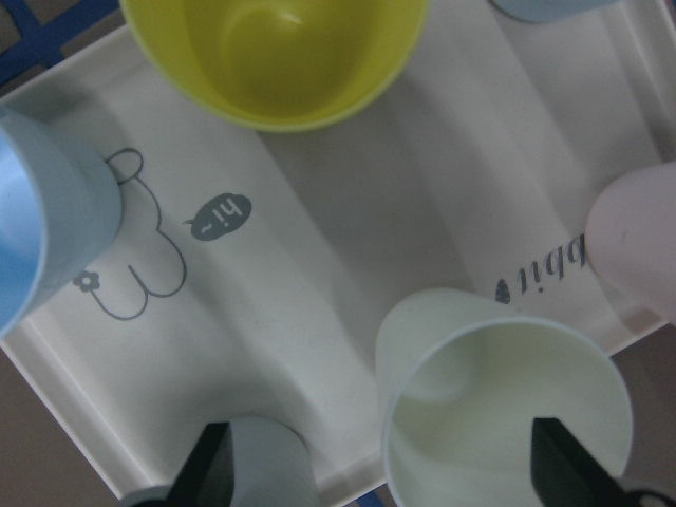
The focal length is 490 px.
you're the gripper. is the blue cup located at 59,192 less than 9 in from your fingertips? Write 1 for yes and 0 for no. 1
